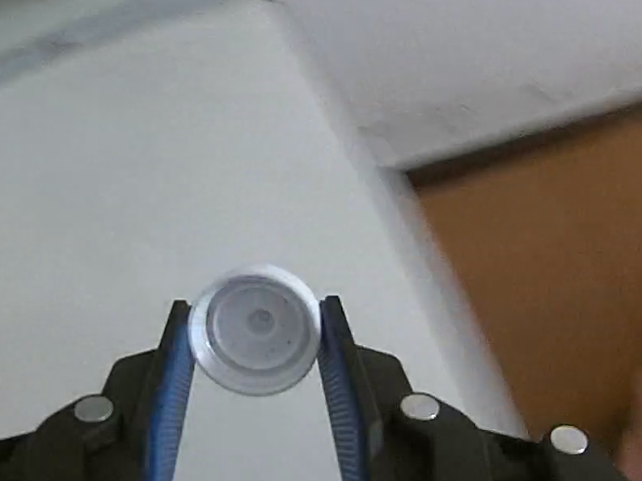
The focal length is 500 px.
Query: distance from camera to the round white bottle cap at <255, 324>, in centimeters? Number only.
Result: 11.1
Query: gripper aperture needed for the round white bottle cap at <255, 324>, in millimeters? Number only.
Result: 30
